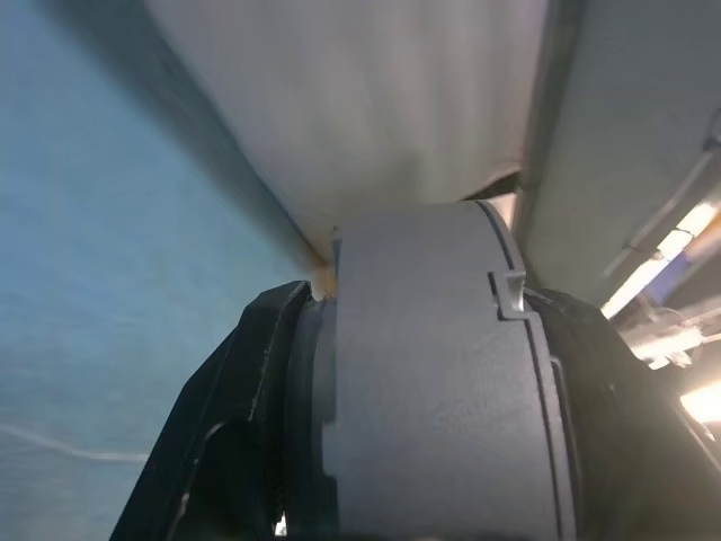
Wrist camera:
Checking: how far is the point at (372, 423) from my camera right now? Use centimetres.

approximately 6.1 cm

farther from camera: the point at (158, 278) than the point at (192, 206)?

no

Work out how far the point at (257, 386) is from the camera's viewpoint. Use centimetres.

approximately 6.3 cm

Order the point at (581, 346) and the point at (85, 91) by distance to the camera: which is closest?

the point at (581, 346)

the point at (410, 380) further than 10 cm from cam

no

